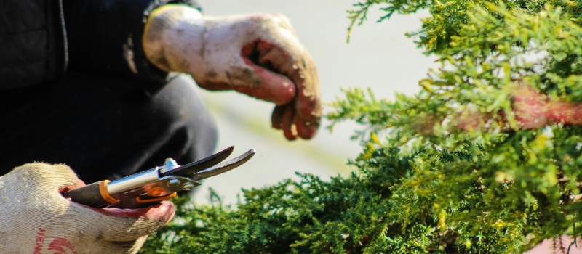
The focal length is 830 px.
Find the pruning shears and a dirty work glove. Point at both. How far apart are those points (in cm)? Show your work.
Pruning shears: pixel (156, 181), depth ≈ 65.3 cm
Dirty work glove: pixel (241, 61), depth ≈ 85.7 cm
Difference in the image plane ≈ 12.4 cm
Depth difference = 85.7 - 65.3 = 20.4 cm
Distance = √(difference in the image plane² + depth difference²) = √(12.4² + 20.4²) = 23.9 cm
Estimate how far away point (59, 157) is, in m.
0.914
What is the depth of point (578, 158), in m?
0.528
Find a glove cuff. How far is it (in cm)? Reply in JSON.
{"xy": [168, 34], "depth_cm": 91.3}
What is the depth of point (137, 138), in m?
0.983
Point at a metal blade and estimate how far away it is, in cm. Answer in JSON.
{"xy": [199, 164], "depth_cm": 66.2}
